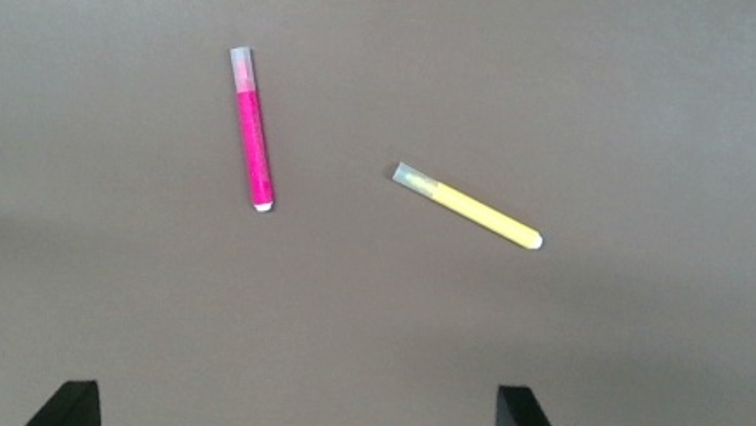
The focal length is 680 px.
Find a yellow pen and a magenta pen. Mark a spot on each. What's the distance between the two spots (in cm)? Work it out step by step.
Yellow pen: pixel (412, 179), depth ≈ 54.6 cm
Magenta pen: pixel (238, 54), depth ≈ 53.9 cm
Offset in the image plane ≈ 17.2 cm
Depth offset = 54.6 − 53.9 = 0.7 cm
Straight-line distance = √(offset in the image plane² + depth offset²) = √(17.2² + 0.7²) = 17.2 cm
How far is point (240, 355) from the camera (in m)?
0.572
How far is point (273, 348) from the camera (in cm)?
57.0
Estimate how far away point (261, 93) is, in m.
0.547
